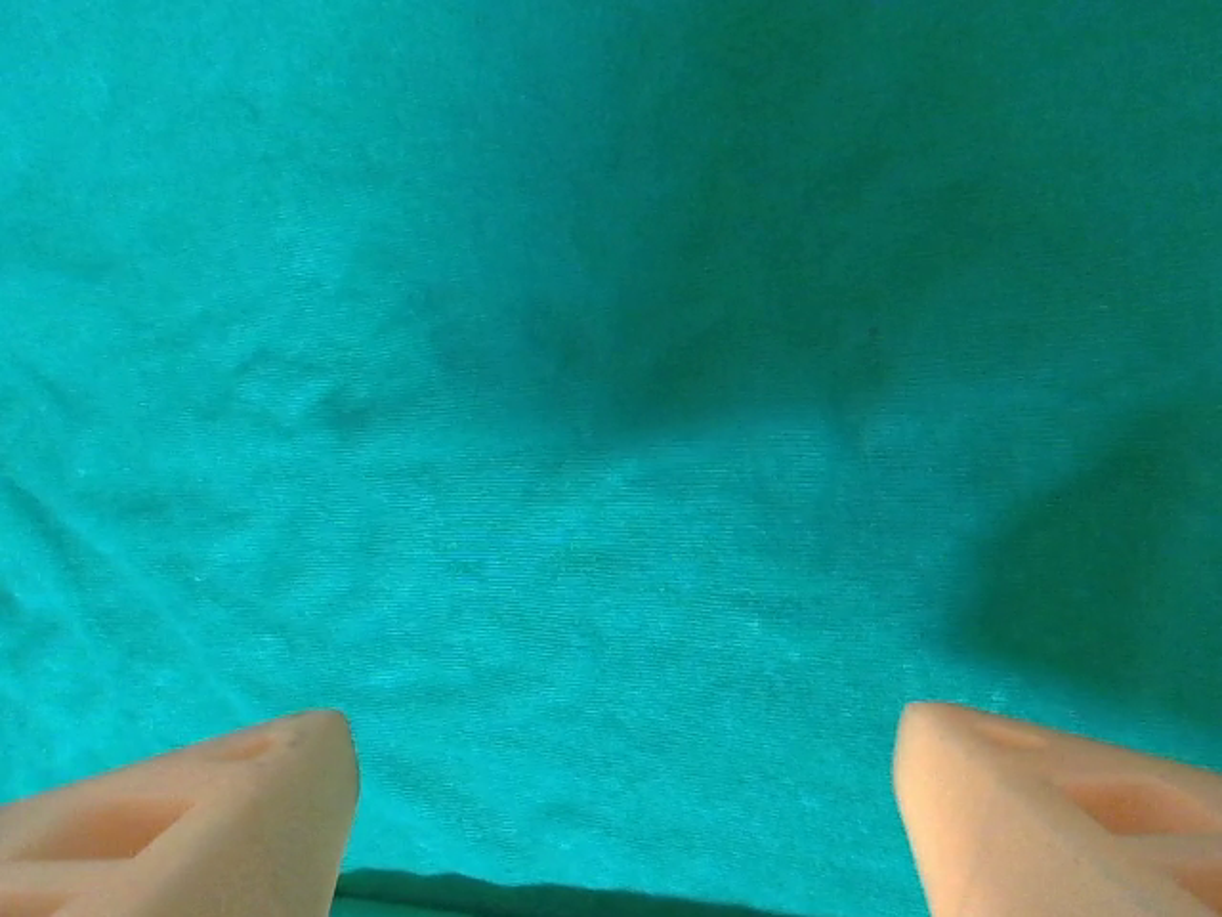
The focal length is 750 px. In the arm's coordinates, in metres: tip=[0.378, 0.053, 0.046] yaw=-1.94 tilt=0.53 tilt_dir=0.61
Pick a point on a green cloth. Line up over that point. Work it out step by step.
Green cloth: pixel (617, 400)
Spot straight below the gripper: (708, 649)
Gap right in the image ≈ -0.015 m
Gap up in the image ≈ 0.040 m
Image right, in the arm's axes = (cos(yaw), sin(yaw)) = (cos(-1.94), sin(-1.94)) = (-0.361, -0.933)
Image up, in the arm's axes = (-sin(yaw), cos(yaw)) = (0.933, -0.361)
Move = gap right × image right + gap up × image up = -0.015 × (-0.361, -0.933) + 0.040 × (0.933, -0.361) = (0.043, 0.000) m
Goal = tip + move = (0.378, 0.053) + (0.043, 0.000) = (0.421, 0.053) m
Length of the move = √(0.043² + 0.000²) = 0.043 m
Lined up before moving (within 0.02 m)? 0.043 ≥ 0.02, so no
